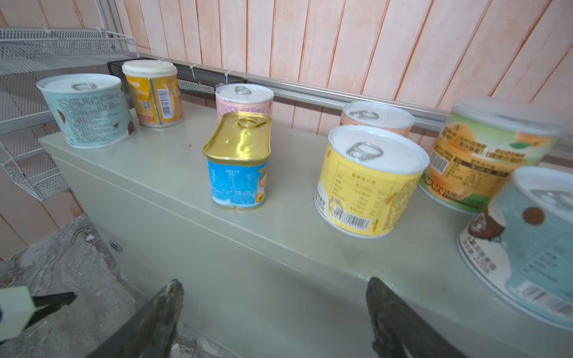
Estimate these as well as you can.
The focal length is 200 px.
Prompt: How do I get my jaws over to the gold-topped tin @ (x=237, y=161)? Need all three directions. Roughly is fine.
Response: left: 25mm, up: 28mm, forward: 79mm

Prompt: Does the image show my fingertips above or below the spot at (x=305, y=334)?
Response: above

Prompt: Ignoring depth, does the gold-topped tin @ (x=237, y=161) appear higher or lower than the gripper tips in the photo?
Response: higher

